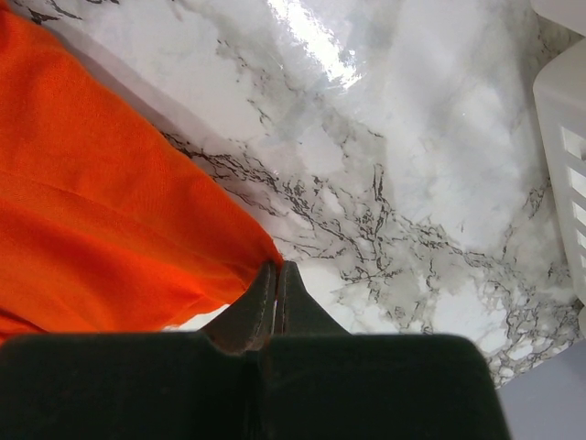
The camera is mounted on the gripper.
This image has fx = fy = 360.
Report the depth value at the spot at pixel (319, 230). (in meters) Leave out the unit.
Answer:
0.184
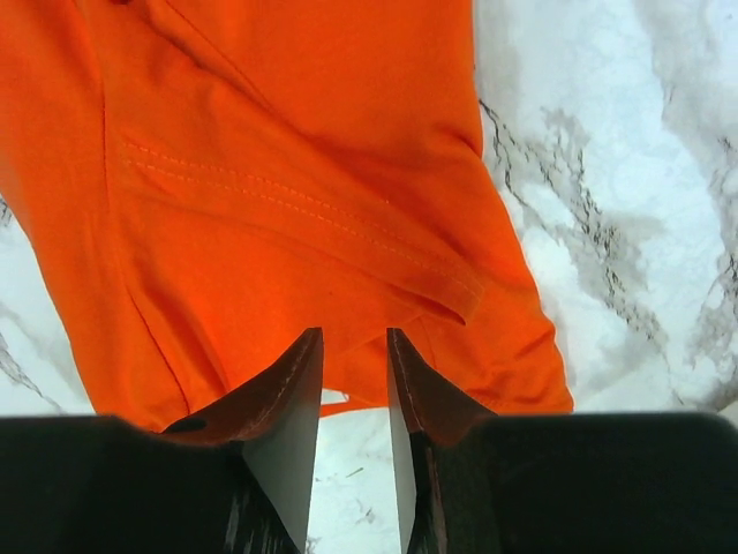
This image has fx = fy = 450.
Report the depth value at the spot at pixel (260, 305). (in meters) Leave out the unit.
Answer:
0.213
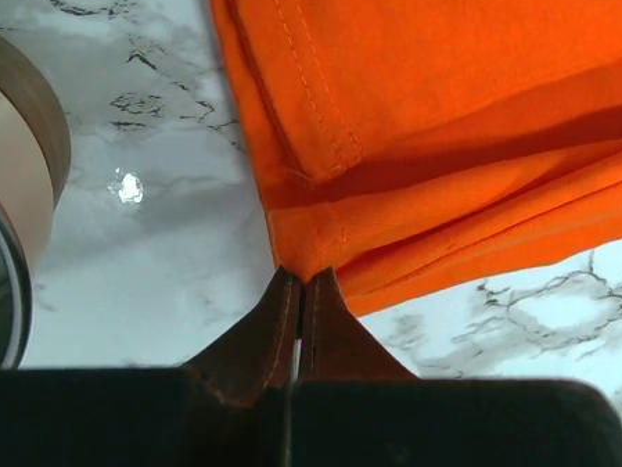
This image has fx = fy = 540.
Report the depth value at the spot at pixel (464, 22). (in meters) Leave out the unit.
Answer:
0.166
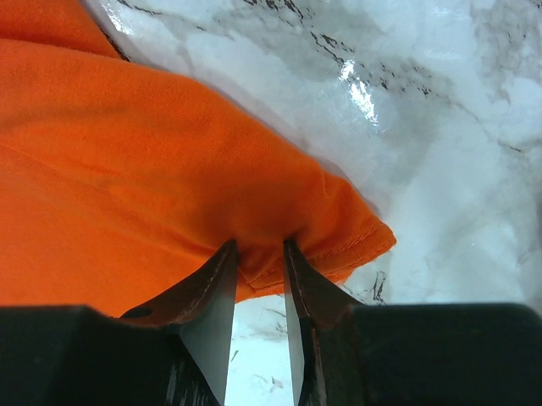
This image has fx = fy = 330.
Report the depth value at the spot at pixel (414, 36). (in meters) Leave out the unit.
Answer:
0.109
